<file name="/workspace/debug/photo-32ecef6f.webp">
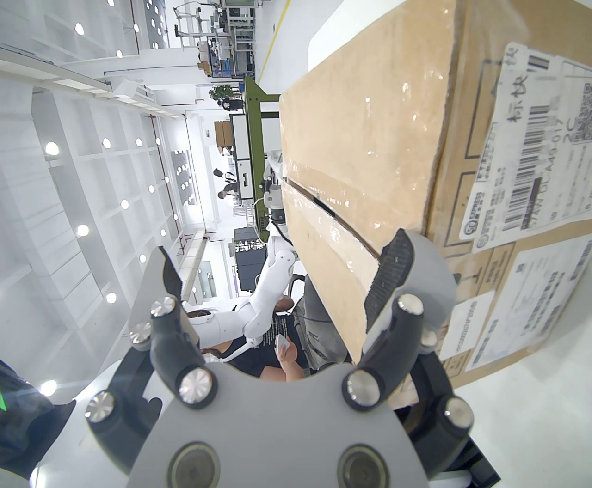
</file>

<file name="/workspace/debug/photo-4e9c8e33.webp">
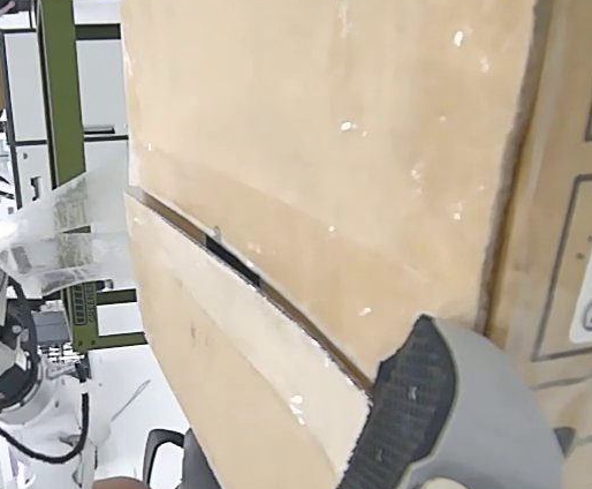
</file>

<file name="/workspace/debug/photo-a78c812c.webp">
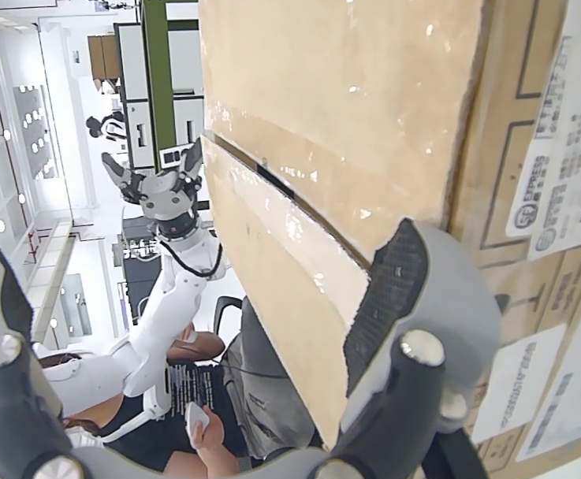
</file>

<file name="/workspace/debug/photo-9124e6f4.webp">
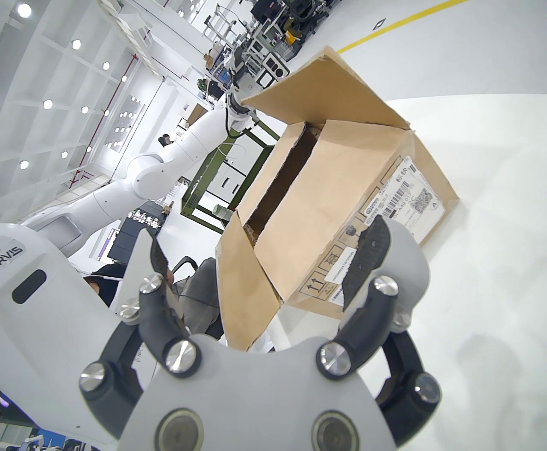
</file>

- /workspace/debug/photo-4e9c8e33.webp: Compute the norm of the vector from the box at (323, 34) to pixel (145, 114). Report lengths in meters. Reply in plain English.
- About 0.20 metres apart.
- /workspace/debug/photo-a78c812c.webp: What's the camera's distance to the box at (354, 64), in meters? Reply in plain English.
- Maybe 0.13 metres.
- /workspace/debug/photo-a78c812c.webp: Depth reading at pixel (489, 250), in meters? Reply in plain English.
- Roughly 0.11 metres.
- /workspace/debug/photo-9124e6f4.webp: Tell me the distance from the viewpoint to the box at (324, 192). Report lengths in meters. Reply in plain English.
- Its depth is about 0.25 metres.
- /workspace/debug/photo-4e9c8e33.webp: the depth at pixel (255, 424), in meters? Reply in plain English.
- The depth is 0.20 metres.
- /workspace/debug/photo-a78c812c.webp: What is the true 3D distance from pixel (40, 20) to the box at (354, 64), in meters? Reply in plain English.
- That's roughly 7.55 metres.
